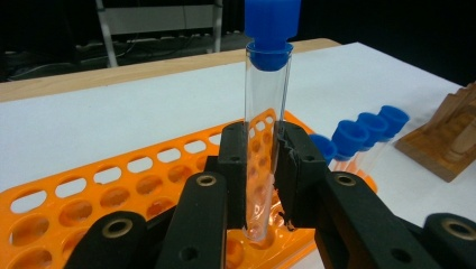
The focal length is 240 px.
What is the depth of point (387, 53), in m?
1.01
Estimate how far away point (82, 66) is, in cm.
162.3
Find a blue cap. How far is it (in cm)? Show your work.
Pixel: (350, 133)
Edges: (336, 128), (358, 149)
Size in pixels = √((358 − 336)² + (149 − 128)²) = 30 px
True size ≈ 1.5 cm
Distance = focal length × true size ÷ size in pixels = 240 × 1.5 ÷ 30 = 12.0 cm
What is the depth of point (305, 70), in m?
0.46
